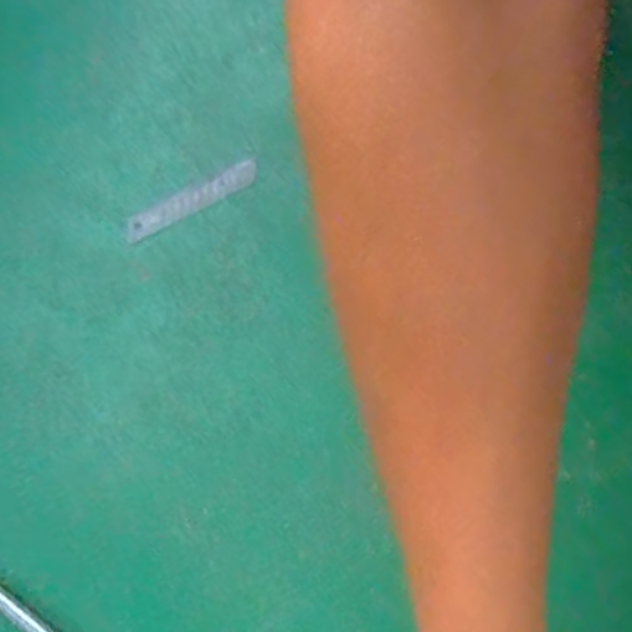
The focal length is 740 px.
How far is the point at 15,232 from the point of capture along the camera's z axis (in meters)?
0.500

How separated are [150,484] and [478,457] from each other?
30.4cm

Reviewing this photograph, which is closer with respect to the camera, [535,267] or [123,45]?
[535,267]

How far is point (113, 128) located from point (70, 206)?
0.062 m

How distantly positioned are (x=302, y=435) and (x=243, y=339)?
0.077m

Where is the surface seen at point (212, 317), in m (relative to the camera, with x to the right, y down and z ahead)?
(-0.071, 0.000, 0.514)

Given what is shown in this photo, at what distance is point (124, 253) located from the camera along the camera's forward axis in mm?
498

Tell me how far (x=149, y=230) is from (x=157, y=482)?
0.544ft

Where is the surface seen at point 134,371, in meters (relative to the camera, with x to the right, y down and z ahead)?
(-0.121, 0.037, 0.502)

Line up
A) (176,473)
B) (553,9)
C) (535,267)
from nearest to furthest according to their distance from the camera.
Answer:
(553,9)
(535,267)
(176,473)

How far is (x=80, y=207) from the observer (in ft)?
1.660

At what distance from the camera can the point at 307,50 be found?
199mm

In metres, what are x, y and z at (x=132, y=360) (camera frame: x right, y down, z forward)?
(-0.123, 0.030, 0.502)

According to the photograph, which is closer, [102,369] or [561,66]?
[561,66]

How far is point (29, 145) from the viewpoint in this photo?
49.5cm

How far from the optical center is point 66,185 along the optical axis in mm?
502

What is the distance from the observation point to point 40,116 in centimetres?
49.9

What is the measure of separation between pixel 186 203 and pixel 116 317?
0.090m

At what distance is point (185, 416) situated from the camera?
49.8cm

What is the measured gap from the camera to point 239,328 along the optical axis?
20.35 inches

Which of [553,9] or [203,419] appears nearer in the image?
[553,9]

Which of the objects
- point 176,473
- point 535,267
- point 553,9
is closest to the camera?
point 553,9

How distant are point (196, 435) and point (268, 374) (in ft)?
0.205
